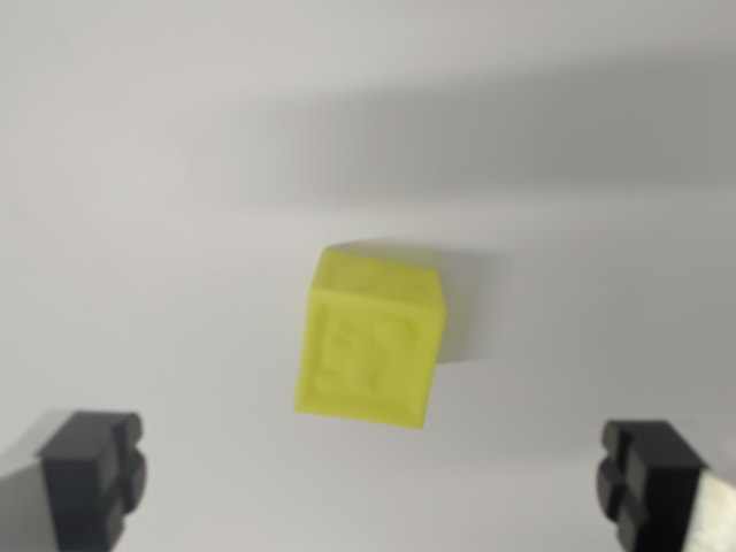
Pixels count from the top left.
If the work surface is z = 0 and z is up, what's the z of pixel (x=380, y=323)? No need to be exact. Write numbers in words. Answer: Fifty-six millimetres.
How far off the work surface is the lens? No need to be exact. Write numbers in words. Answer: Two hundred sixty-four millimetres.
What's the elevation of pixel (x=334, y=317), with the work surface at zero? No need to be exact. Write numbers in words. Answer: Fifty-eight millimetres.
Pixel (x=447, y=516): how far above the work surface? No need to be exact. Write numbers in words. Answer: Zero millimetres.
